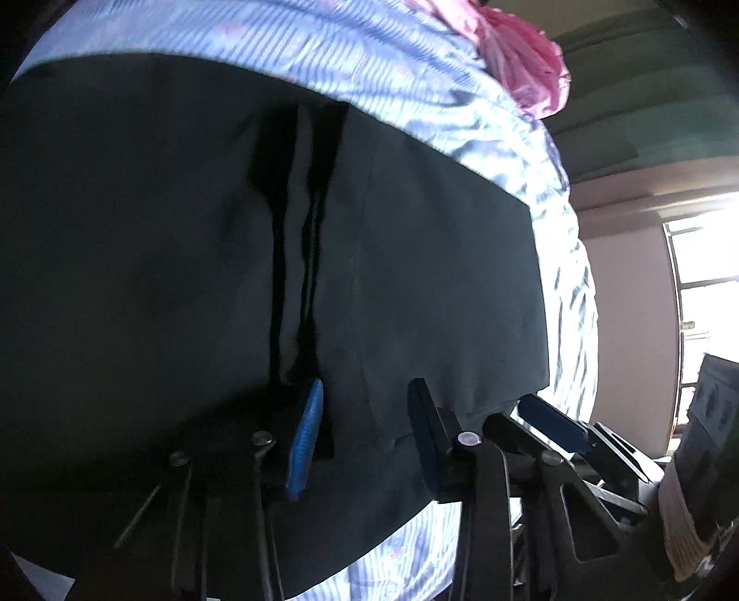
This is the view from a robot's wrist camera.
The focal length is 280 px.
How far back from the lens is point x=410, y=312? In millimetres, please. About 173 millimetres from the camera.
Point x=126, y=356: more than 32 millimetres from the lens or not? Yes.
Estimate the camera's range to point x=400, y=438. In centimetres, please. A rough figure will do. Roughly 16 centimetres.
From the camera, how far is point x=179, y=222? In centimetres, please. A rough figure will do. Depth: 9 centimetres.
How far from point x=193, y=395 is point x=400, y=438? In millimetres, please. Looks like 116 millimetres.
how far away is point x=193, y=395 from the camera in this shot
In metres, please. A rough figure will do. I'd say 0.09 metres.
